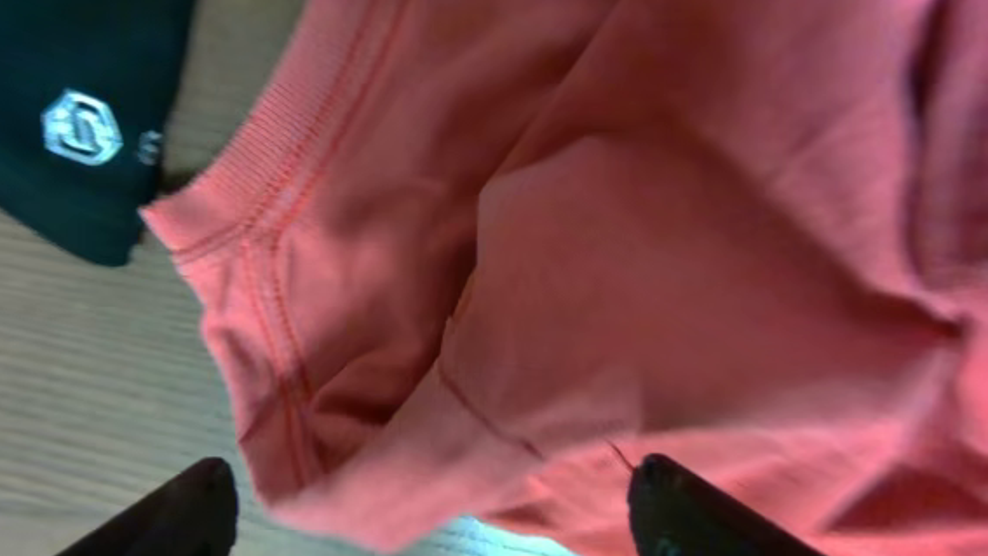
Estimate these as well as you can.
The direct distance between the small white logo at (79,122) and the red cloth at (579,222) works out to 12.6cm.
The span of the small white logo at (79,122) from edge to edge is 2.1cm.
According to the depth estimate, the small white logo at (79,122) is 14.0cm from the camera.
